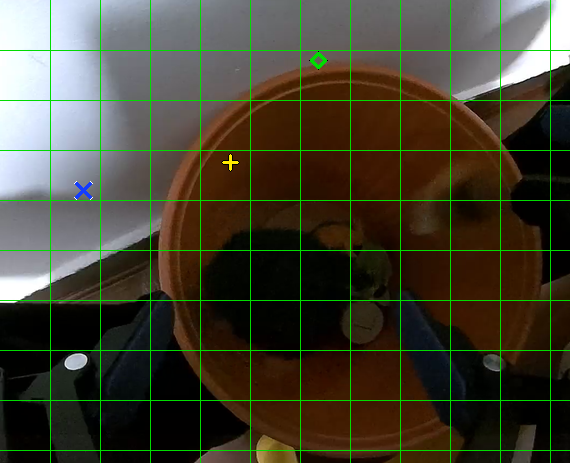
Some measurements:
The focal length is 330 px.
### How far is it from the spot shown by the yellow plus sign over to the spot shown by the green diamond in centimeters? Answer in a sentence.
Going straight from the spot shown by the yellow plus sign to the spot shown by the green diamond covers 8 cm.

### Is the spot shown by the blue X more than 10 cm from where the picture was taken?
Yes

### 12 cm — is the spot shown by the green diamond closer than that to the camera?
No

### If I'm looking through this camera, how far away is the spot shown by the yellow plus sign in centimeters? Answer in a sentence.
The distance from the camera to the spot shown by the yellow plus sign is 21 cm.

